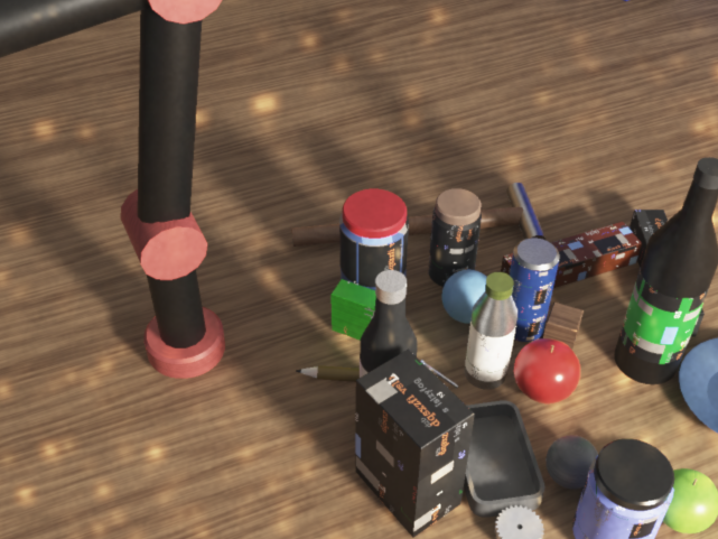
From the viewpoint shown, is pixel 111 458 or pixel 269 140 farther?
pixel 269 140

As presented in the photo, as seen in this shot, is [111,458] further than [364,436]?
Yes

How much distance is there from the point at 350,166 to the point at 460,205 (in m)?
0.298

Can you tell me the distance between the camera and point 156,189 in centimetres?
93.9

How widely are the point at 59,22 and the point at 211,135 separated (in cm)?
67.4

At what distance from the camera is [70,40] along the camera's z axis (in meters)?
1.636

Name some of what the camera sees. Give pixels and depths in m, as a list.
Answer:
- ball (570, 461): 0.977 m
- box (411, 440): 0.865 m

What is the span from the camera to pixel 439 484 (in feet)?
3.053

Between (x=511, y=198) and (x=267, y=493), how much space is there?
558 mm

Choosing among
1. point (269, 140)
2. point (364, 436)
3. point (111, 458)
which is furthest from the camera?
point (269, 140)

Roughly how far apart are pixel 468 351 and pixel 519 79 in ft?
2.110

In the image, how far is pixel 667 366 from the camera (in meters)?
1.091

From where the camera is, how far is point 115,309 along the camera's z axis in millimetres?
1194

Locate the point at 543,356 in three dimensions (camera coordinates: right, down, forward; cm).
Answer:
(20.8, 9.8, 105.4)

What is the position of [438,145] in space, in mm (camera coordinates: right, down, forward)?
(122, -190, 1435)

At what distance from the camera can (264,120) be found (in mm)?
1477

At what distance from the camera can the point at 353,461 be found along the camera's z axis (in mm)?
1037

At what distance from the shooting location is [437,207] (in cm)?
114.4
